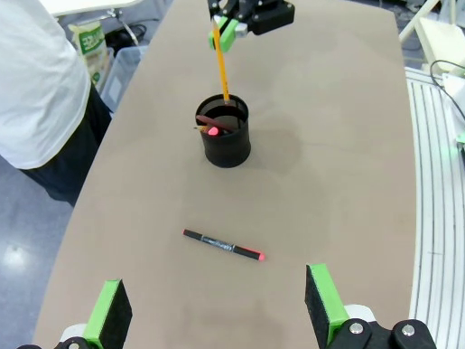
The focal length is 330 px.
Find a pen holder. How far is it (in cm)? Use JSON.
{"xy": [227, 150], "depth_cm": 52.2}
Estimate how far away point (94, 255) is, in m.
0.54
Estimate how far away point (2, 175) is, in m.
1.85
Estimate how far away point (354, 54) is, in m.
0.65
